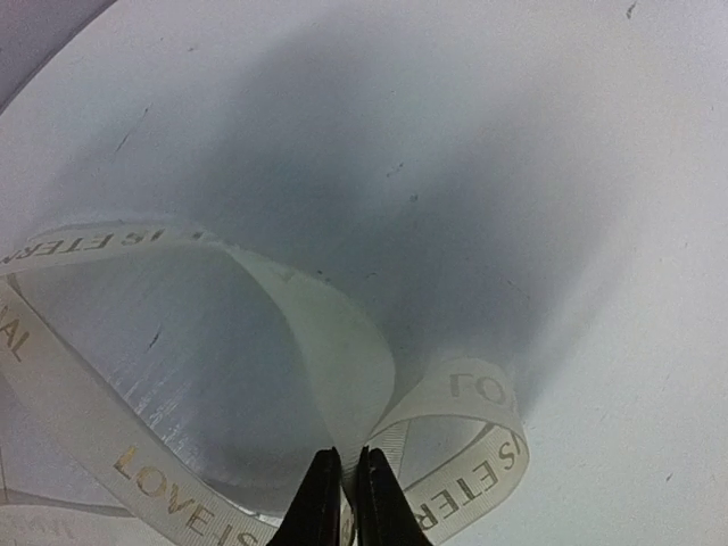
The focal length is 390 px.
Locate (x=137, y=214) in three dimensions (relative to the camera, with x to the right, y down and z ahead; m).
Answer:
(-0.068, -0.016, 0.107)

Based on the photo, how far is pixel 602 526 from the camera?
0.13m

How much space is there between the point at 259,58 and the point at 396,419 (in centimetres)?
12.6

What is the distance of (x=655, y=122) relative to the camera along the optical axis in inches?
5.71

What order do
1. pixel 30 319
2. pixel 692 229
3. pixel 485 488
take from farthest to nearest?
1. pixel 692 229
2. pixel 485 488
3. pixel 30 319

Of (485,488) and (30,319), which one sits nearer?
(30,319)

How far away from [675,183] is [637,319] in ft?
0.25

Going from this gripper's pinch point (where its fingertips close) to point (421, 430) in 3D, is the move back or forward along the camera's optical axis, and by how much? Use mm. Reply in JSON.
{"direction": "forward", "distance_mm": 22}

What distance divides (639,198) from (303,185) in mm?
145

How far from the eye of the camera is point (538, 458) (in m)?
0.12

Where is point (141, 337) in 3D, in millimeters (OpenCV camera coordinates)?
(-65, 22, 106)

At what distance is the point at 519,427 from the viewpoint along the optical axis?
0.12m

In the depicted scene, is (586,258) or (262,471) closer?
(262,471)

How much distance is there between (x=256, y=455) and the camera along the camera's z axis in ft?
0.36

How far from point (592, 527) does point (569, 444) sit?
57 millimetres

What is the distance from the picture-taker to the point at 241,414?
10.9cm

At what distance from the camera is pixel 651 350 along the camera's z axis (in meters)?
0.14

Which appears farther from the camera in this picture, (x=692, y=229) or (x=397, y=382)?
(x=692, y=229)

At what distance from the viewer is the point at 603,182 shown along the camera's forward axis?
0.14m

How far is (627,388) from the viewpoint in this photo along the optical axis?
0.13 metres

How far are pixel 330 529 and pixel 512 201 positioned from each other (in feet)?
0.38

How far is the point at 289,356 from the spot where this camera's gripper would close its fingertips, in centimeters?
3.7

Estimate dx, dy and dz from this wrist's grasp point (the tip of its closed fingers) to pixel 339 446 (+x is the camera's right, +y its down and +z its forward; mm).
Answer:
(-5, 4, 18)

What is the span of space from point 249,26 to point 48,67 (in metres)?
0.08

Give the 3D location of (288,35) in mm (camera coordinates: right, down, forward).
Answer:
(-23, -81, 118)

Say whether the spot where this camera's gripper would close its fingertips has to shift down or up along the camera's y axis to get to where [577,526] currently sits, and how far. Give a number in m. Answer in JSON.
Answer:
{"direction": "down", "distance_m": 0.065}

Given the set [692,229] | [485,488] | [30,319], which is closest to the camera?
[30,319]
